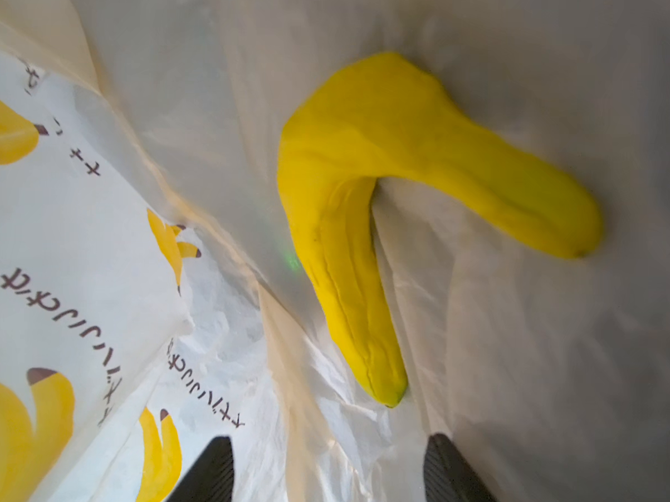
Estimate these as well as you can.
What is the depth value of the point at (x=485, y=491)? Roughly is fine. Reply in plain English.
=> Around 73 mm.
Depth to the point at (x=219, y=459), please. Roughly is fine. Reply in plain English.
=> 80 mm.
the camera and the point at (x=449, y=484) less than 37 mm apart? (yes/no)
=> No.
